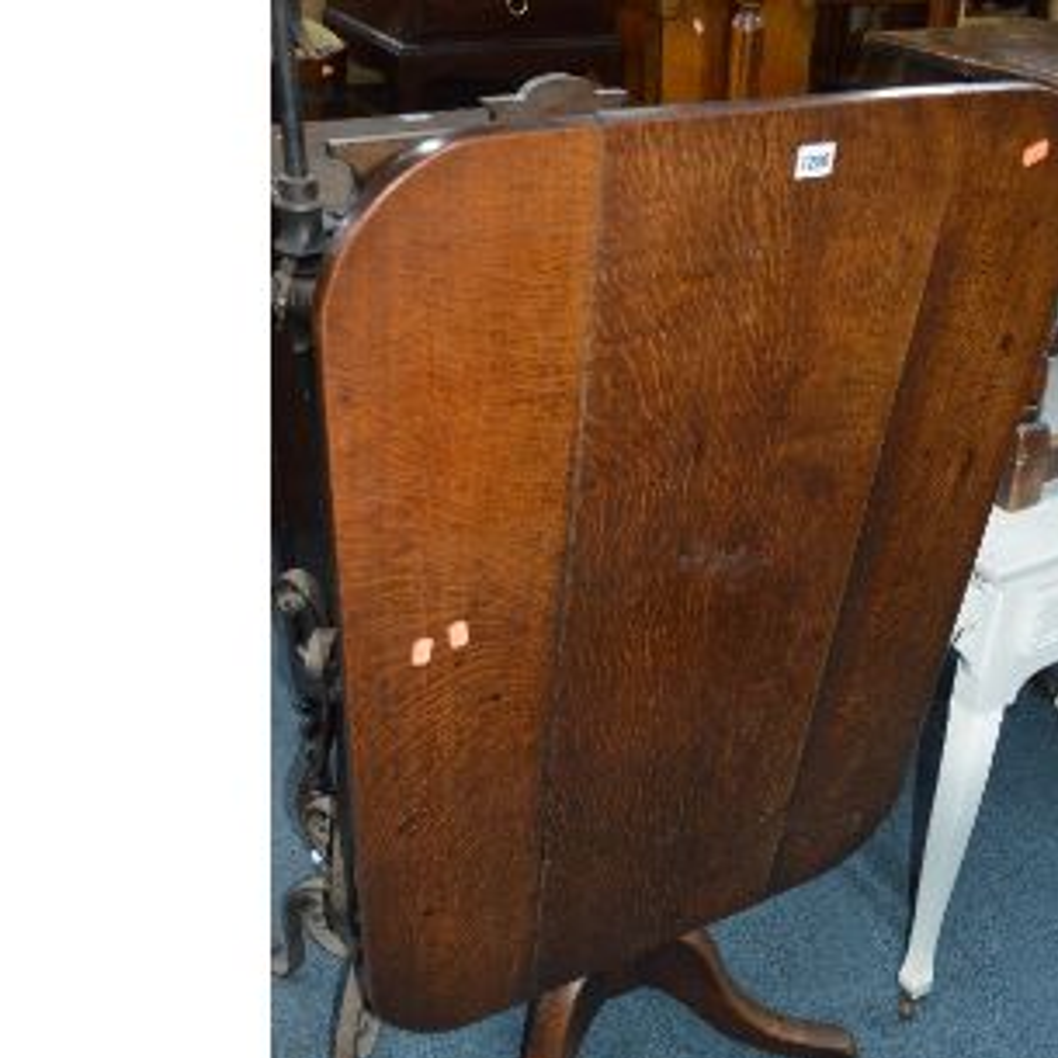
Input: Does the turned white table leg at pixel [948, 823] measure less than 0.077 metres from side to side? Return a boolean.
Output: true
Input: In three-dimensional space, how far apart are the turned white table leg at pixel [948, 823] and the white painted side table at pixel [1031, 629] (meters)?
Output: The distance from the turned white table leg at pixel [948, 823] to the white painted side table at pixel [1031, 629] is 0.3 metres.
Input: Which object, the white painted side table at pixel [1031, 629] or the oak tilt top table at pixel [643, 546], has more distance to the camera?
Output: Of the two, the white painted side table at pixel [1031, 629] and the oak tilt top table at pixel [643, 546], the farther is the white painted side table.
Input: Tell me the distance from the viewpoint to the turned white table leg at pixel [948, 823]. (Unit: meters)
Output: The camera is separated from the turned white table leg at pixel [948, 823] by 2.9 metres.
